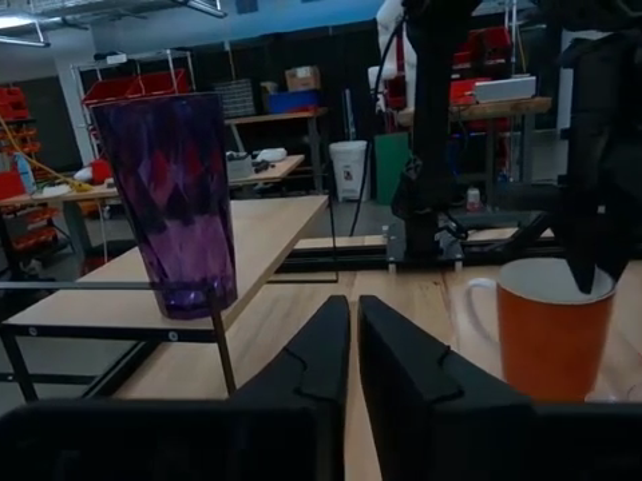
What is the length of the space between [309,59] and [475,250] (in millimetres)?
3817

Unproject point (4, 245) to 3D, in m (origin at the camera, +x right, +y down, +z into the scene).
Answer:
(-2.178, 0.032, 2.947)

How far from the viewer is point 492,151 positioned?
3.290 m

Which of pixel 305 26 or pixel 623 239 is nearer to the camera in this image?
pixel 623 239

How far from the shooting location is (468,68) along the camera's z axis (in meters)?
3.467

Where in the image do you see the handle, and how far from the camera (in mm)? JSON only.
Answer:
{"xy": [474, 315], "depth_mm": 570}

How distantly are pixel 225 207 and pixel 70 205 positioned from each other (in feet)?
10.980

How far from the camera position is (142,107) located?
0.268m

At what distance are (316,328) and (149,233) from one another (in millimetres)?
251

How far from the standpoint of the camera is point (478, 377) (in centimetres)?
6.5

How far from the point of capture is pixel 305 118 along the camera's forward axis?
12.921 ft

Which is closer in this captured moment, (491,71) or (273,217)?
(273,217)

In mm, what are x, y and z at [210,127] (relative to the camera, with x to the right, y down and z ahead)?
(-75, -77, 294)

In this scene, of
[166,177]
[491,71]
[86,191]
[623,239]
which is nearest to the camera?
[166,177]

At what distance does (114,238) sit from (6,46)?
8.263 ft

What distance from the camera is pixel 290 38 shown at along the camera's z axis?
409.4cm

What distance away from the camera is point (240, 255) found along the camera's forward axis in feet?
1.448

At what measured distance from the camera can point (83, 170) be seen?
2.809m
